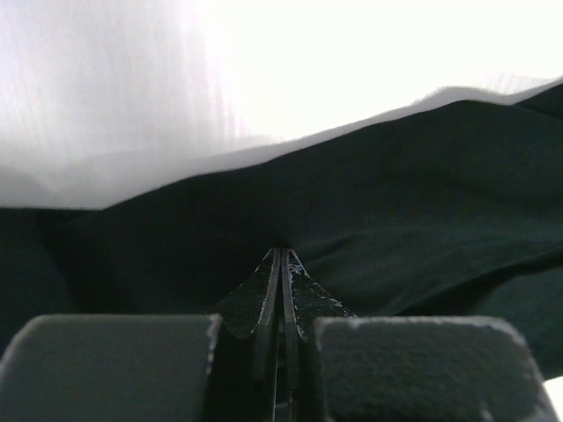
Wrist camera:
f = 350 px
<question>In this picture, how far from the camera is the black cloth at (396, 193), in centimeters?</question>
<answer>about 15.0 centimeters</answer>
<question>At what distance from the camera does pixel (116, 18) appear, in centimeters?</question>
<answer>about 11.3 centimeters</answer>
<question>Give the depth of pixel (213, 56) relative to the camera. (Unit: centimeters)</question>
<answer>about 12.3 centimeters</answer>
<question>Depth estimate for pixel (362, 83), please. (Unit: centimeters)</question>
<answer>about 13.6 centimeters</answer>
